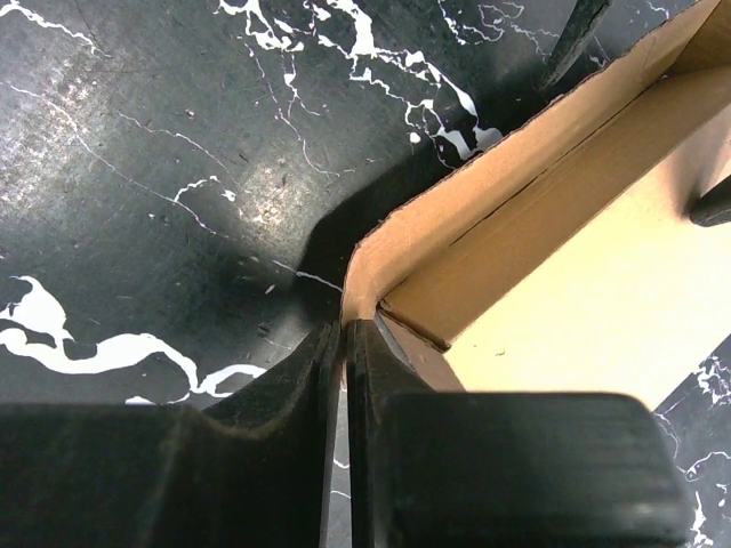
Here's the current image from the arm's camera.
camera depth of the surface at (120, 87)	13.4 centimeters
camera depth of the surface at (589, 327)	15.7 centimeters
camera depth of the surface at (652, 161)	15.8 centimeters
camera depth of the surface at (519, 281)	14.4 centimeters
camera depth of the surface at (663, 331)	17.2 centimeters
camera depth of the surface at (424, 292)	16.4 centimeters
